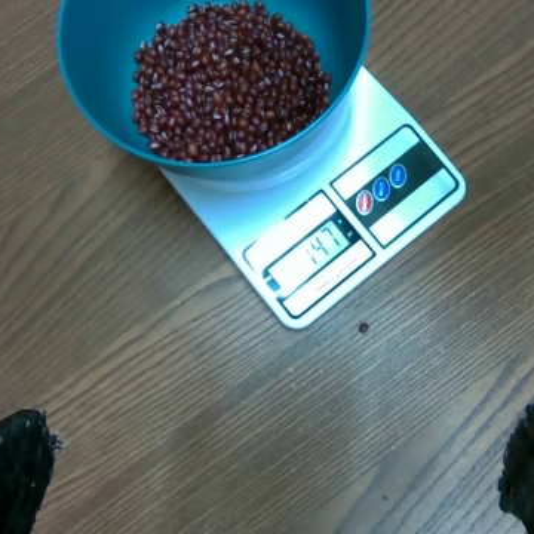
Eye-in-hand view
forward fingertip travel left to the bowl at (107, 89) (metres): 0.233
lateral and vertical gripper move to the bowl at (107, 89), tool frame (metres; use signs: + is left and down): (0.107, -0.042)
